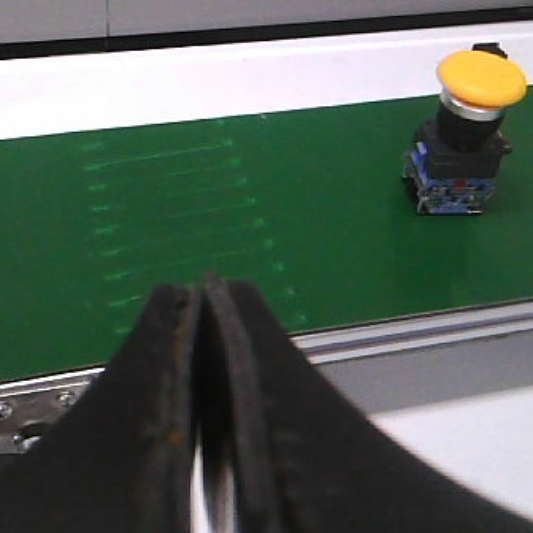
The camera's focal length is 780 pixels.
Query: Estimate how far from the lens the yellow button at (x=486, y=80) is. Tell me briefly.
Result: Its depth is about 13.3 inches.
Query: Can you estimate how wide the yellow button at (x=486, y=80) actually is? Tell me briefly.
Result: Just about 1.4 inches.
